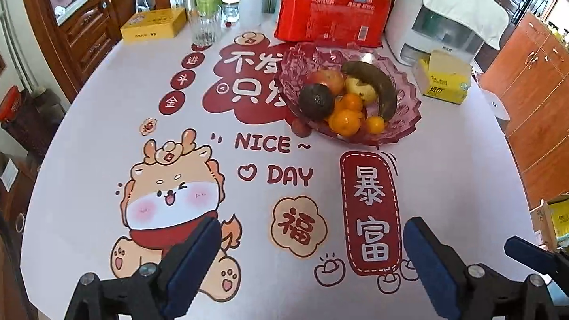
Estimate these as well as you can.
The orange at (345, 122) measures 4.6 cm across.
In camera coordinates, the orange at (345, 122) has a depth of 34.7 cm.
distance from the orange at (345, 122) to the yellow box at (162, 23) is roughly 54.1 cm
